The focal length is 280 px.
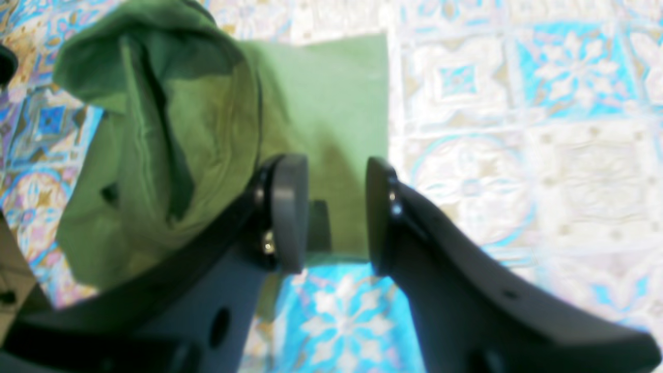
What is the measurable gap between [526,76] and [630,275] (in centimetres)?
15.0

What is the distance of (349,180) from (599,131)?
181 millimetres

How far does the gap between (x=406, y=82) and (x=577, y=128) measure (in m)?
0.124

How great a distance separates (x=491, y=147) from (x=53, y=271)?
345 mm

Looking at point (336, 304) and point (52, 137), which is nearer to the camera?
point (336, 304)

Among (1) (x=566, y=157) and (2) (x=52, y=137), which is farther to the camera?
(2) (x=52, y=137)

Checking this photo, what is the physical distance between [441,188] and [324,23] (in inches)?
6.48

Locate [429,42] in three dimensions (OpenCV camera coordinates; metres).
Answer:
(0.077, -0.113, 0.221)

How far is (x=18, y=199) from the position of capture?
0.235 meters

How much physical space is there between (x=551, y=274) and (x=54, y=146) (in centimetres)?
39.9

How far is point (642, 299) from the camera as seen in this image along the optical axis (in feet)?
0.580

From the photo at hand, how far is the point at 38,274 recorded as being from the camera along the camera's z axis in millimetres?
221

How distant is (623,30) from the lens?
20.8cm

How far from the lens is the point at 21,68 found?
26.3 cm

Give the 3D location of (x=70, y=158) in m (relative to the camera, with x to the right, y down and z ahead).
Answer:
(-0.221, -0.024, 0.238)

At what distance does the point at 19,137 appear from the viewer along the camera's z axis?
0.812 ft

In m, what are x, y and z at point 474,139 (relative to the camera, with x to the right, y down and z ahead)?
(0.103, -0.034, 0.204)

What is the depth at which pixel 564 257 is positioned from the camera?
0.609 ft

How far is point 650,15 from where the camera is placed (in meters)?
0.207

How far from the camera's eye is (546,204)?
19.3 centimetres
